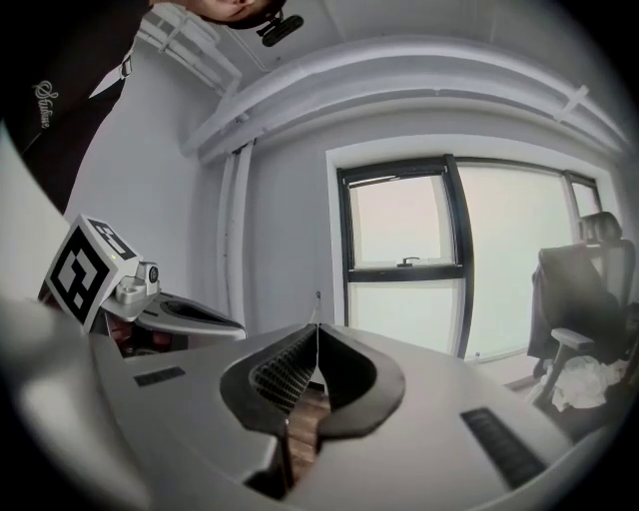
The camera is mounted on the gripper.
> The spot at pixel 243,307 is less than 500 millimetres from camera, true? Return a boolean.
False
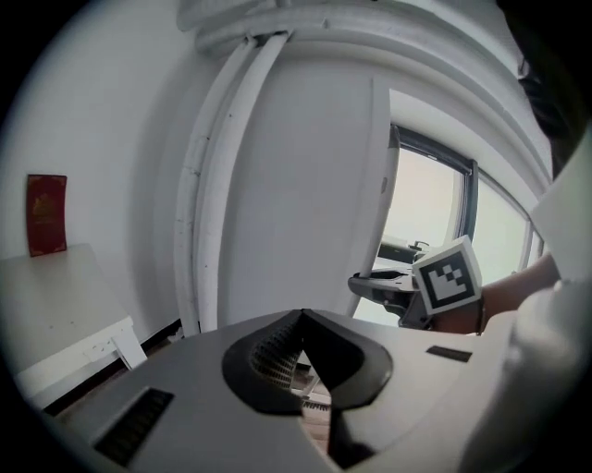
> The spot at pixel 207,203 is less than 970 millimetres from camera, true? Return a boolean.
True
